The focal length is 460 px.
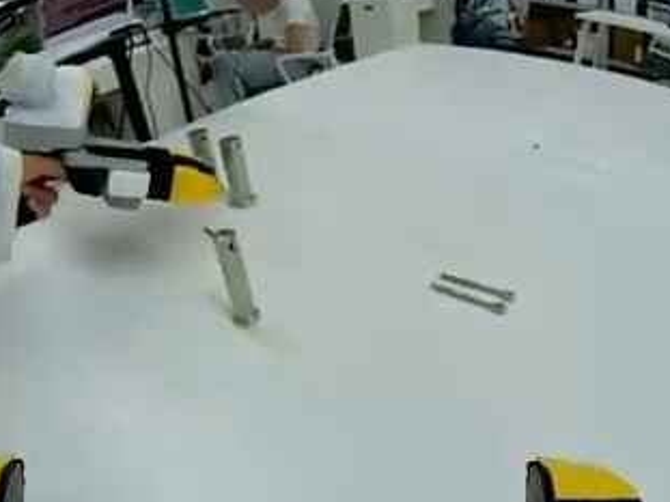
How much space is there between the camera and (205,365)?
0.248 m

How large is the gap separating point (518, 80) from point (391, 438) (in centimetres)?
72.2

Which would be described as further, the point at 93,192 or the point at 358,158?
the point at 358,158

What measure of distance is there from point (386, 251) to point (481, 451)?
0.558 feet

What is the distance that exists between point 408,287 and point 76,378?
22.0cm

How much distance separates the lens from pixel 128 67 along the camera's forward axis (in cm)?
81.2

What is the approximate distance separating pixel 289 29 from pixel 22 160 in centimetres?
209.6

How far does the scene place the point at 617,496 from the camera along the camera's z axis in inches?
2.96

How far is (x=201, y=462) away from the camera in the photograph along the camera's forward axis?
0.195 m

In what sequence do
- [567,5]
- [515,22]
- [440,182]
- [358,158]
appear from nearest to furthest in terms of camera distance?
[440,182]
[358,158]
[515,22]
[567,5]

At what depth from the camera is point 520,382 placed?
0.221m

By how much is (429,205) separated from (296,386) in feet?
0.686

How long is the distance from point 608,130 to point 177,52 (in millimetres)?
1835

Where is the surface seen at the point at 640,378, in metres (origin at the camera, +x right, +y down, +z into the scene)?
(0.178, 0.068, 0.209)

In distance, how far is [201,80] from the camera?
215.7 centimetres

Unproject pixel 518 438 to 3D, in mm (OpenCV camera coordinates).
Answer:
(91, 87, 193)

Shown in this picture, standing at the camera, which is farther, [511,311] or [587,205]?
[587,205]

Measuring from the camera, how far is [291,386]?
232 millimetres

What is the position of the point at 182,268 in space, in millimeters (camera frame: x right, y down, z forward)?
(-116, 13, 333)

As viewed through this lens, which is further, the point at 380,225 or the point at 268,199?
the point at 268,199

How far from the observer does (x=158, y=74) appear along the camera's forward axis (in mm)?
1892

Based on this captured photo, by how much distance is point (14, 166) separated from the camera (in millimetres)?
265

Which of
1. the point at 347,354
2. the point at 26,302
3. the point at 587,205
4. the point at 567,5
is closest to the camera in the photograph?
the point at 347,354
